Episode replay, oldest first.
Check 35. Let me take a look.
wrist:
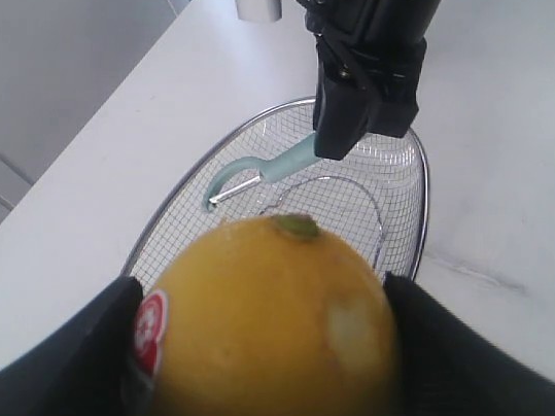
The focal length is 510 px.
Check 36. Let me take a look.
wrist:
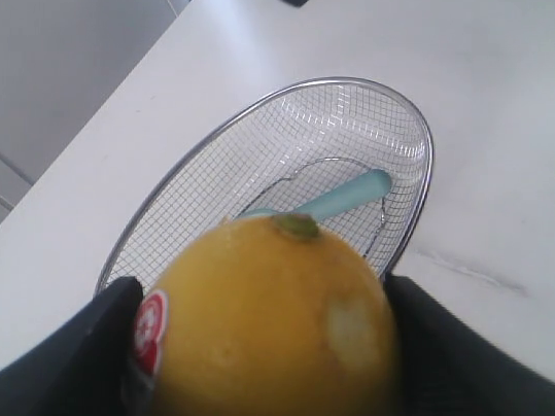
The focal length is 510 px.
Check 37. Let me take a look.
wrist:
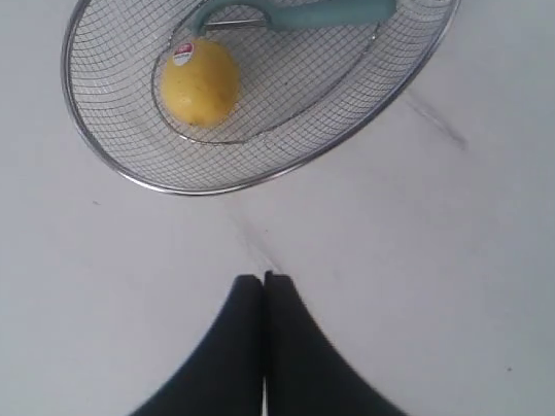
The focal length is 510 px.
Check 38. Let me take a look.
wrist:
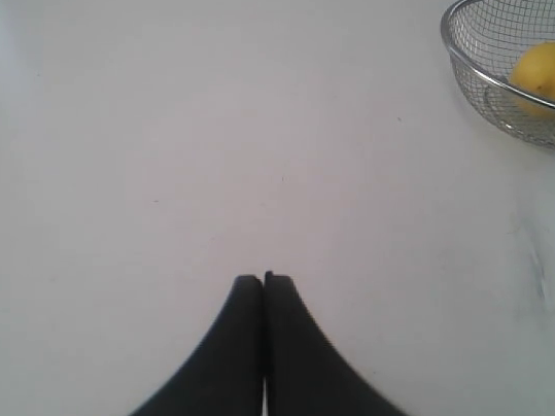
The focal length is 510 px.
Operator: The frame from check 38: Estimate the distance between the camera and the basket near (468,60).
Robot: ~14.1 inches.
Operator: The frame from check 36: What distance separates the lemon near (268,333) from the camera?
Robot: ~3.1 inches.
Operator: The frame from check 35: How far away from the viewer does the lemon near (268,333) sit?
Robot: ~3.3 inches.
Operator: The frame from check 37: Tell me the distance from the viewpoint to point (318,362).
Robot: ~3.2 inches.
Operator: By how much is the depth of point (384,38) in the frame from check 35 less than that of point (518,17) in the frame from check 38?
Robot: 7.3 inches.
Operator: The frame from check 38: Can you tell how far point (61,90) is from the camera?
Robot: ~15.9 inches.
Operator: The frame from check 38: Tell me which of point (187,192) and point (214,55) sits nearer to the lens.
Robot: Point (187,192).
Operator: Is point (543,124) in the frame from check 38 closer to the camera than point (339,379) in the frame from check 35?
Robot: Nope.
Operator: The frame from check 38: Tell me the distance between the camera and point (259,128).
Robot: ~15.2 inches.
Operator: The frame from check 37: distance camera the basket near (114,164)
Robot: ~14.2 inches.
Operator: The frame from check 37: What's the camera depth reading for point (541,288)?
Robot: ~15.8 inches.
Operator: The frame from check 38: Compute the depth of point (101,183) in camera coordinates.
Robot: ~12.9 inches.
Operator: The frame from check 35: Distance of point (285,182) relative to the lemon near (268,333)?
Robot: ~14.4 inches.
